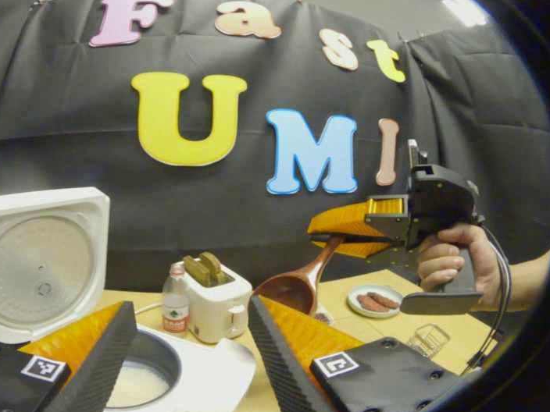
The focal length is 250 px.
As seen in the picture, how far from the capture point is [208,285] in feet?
1.819

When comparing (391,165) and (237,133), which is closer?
(237,133)

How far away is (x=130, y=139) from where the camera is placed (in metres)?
0.599

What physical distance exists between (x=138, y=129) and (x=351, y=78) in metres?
0.844

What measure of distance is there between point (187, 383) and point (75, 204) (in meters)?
0.322

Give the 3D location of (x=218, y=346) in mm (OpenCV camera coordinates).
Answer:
(-63, 230, 302)

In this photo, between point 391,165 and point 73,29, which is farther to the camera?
point 391,165

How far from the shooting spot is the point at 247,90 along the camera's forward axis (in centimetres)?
73.6

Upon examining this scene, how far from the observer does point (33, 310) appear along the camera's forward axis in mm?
187

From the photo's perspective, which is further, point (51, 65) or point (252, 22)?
point (252, 22)

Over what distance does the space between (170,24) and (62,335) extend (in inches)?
37.94

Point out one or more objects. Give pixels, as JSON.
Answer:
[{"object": "cooker", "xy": [190, 394]}, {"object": "spoon", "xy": [294, 285]}]

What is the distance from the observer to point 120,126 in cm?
57.8

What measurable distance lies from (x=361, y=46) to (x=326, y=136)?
567mm

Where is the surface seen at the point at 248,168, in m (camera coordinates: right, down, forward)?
(-0.083, -0.136, 0.782)

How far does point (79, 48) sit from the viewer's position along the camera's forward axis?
1.518 feet

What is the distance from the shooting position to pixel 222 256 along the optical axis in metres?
0.804

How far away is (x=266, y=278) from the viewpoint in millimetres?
893
